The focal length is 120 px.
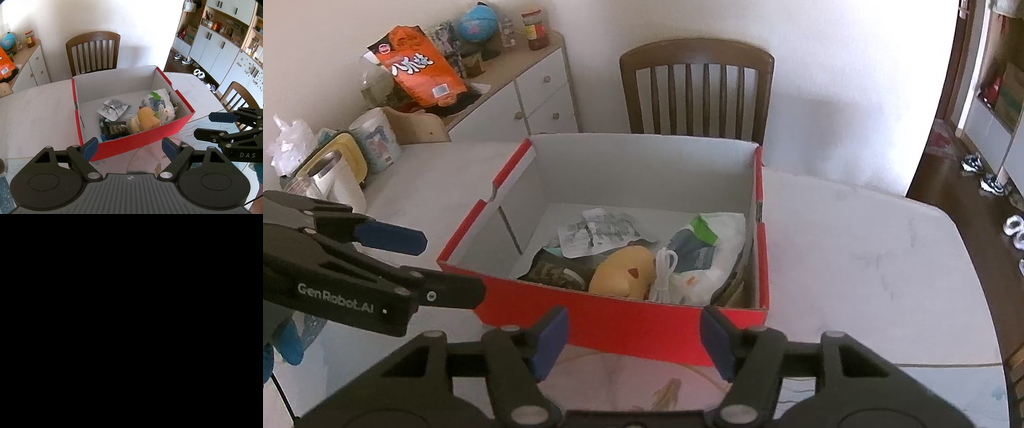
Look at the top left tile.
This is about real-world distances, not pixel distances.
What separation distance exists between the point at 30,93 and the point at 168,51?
52.05 inches

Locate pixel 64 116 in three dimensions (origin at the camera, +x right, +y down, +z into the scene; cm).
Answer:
(-20.9, 2.1, 34.9)

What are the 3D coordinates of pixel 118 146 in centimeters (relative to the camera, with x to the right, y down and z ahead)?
(-2.5, 7.3, 24.0)

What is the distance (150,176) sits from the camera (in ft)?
0.19

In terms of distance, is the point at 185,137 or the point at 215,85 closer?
the point at 185,137

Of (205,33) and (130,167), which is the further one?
(205,33)

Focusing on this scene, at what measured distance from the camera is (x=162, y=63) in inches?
52.77

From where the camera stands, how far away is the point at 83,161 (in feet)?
0.24

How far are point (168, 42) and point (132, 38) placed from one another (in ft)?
1.33

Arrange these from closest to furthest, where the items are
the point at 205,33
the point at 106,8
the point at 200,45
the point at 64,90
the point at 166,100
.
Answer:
1. the point at 166,100
2. the point at 64,90
3. the point at 106,8
4. the point at 205,33
5. the point at 200,45

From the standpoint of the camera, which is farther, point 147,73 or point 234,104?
point 234,104

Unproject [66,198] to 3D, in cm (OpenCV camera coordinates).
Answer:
(-2.9, 4.0, 4.0)

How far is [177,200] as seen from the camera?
4.0 centimetres

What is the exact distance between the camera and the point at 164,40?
109.1 centimetres

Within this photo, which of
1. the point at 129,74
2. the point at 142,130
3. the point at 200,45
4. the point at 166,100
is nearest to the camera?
the point at 142,130

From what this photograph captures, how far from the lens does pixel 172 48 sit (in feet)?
8.99

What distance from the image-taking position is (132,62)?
1210 millimetres

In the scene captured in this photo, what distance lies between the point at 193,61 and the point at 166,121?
8.670 feet

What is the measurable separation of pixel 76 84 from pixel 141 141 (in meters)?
0.24

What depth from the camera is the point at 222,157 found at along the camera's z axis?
6.3 cm

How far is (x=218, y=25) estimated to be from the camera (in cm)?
150.4

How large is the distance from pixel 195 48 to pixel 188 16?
927 millimetres

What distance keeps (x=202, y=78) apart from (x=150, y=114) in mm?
2343
